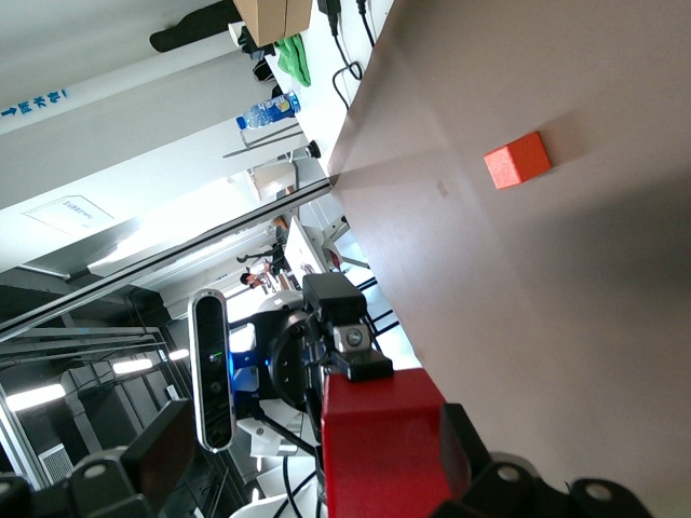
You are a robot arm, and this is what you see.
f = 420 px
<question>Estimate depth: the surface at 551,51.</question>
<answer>43.4 cm.</answer>
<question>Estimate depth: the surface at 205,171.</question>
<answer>292.7 cm.</answer>
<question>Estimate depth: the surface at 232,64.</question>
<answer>254.7 cm.</answer>
